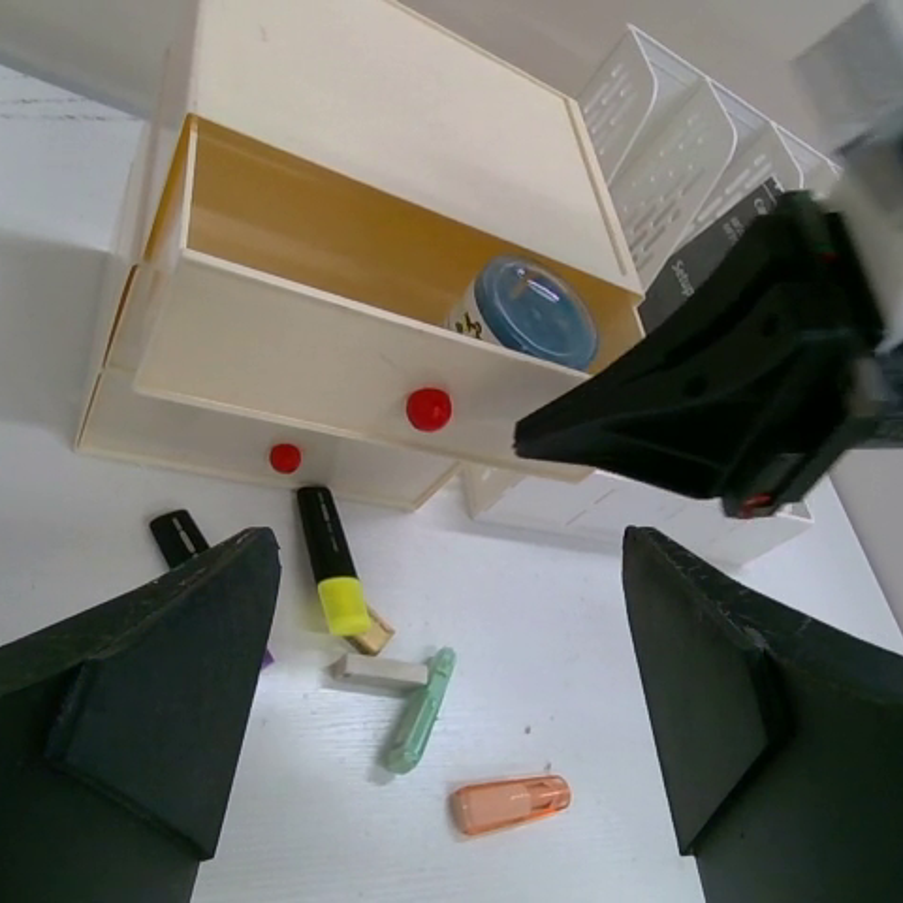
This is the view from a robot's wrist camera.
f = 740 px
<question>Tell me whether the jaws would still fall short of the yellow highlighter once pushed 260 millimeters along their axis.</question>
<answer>No.</answer>
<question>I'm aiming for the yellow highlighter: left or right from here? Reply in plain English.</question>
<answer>My answer: left.</answer>
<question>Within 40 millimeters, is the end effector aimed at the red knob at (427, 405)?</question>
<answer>No.</answer>
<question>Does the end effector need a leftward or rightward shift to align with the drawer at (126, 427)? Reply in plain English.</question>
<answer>My answer: left.</answer>
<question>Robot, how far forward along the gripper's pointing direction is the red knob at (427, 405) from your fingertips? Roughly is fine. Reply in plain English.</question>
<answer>Roughly 125 millimeters.</answer>
